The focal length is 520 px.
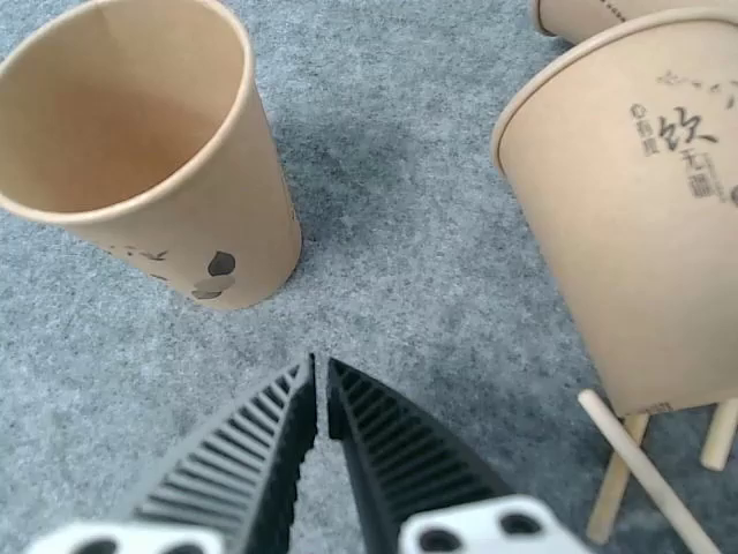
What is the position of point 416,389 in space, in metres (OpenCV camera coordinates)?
(0.014, 0.032, 0.152)

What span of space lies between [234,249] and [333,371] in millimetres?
44

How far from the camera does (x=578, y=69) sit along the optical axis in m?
0.117

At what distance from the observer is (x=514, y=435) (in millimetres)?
143

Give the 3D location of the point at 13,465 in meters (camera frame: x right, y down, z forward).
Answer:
(-0.113, 0.059, 0.165)

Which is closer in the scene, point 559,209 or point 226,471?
point 226,471

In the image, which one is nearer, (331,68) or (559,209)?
(559,209)

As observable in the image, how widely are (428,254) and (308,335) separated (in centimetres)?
4.6

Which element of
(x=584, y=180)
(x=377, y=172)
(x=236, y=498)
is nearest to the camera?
(x=236, y=498)

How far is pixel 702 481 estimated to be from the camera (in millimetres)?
131

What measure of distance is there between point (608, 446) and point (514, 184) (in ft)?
0.242

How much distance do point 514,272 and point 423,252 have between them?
0.029 metres

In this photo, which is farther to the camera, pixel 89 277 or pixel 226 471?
pixel 89 277

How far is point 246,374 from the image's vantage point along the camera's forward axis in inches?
6.40

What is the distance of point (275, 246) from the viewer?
0.499 ft

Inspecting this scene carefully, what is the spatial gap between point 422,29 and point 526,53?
0.040 meters

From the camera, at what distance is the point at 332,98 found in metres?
0.194

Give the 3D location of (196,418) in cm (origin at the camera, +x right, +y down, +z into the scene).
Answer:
(-5.2, 4.3, 16.0)

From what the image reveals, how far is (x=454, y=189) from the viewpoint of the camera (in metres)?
0.172

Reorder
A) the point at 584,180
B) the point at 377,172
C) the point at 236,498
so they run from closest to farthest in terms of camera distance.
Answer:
the point at 236,498 < the point at 584,180 < the point at 377,172

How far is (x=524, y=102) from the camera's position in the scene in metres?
0.128

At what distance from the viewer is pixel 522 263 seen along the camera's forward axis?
6.30 inches

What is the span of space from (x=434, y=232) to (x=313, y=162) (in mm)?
52
